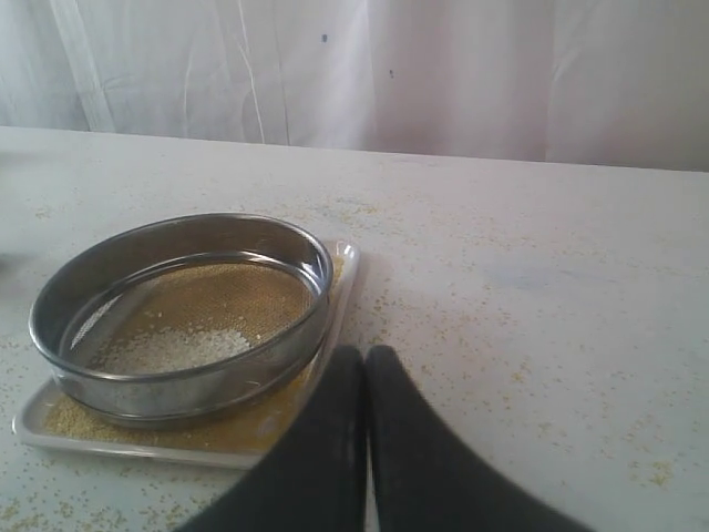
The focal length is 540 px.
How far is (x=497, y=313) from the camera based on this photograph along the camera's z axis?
0.434 meters

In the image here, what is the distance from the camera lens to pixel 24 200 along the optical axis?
709 mm

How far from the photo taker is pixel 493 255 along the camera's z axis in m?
0.511

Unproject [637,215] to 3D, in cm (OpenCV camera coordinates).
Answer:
(29.1, -2.9, 56.4)

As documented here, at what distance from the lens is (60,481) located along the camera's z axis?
1.048 feet

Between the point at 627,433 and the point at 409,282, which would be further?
the point at 409,282

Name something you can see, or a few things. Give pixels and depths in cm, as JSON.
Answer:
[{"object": "white tray", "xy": [67, 440], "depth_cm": 34.4}]

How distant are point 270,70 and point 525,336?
60.2cm

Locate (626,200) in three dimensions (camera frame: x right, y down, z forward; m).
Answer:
(0.296, -0.047, 0.597)

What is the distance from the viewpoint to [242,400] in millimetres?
346

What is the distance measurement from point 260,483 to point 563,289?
0.428 m

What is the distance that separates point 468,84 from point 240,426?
0.556m

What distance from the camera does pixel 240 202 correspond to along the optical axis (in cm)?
66.0

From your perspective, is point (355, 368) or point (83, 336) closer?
point (355, 368)

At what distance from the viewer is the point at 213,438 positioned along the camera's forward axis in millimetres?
337

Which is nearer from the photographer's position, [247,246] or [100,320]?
[100,320]

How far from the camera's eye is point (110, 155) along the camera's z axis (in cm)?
84.9

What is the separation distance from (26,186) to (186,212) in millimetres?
273
